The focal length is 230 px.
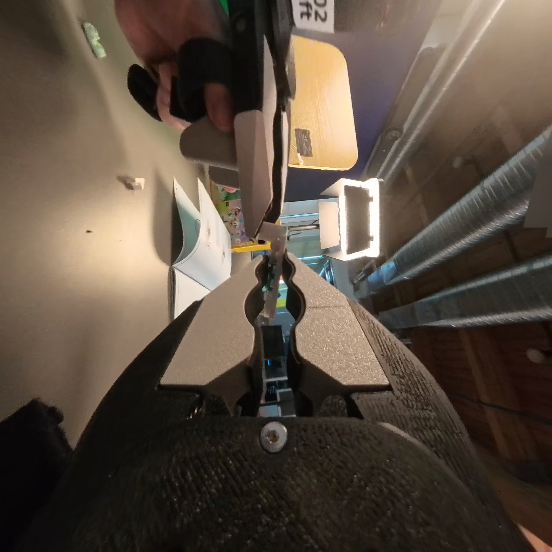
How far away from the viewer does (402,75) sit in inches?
55.75

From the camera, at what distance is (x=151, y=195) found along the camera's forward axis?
0.230m

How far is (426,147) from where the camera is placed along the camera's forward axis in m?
3.123

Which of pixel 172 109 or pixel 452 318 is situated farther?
pixel 452 318

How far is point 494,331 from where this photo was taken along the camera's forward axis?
273.9 cm

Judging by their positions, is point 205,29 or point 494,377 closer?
point 205,29

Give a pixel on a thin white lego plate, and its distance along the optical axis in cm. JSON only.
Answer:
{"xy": [274, 276], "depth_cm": 13.7}

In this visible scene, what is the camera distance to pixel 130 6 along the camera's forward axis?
0.443 ft

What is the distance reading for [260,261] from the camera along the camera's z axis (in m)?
0.122

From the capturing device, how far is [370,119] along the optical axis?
1.669 meters

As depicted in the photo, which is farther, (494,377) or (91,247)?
(494,377)

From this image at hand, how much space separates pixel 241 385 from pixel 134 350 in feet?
0.479

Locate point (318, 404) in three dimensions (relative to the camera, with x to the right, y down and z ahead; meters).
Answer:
(0.014, 0.042, 0.075)

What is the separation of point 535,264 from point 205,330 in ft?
8.333

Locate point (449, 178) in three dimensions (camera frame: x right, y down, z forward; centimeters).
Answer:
(219.9, -123.9, 293.1)

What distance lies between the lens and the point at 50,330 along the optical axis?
0.372 feet

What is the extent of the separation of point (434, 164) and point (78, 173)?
386.2cm

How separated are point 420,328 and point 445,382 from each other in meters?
0.854
